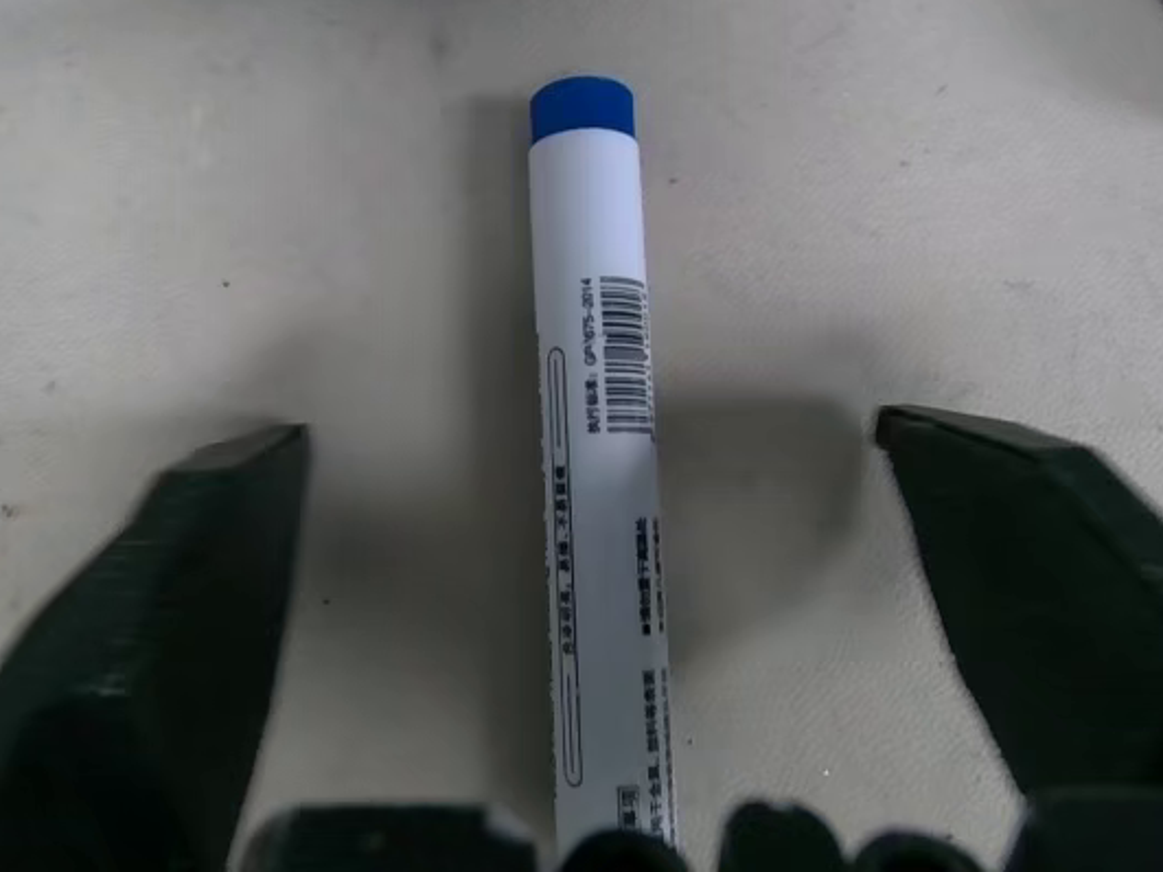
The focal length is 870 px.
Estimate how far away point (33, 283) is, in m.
0.117
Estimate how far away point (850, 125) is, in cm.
12.2
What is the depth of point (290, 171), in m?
0.120
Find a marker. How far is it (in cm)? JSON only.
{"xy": [594, 459], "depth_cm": 9.8}
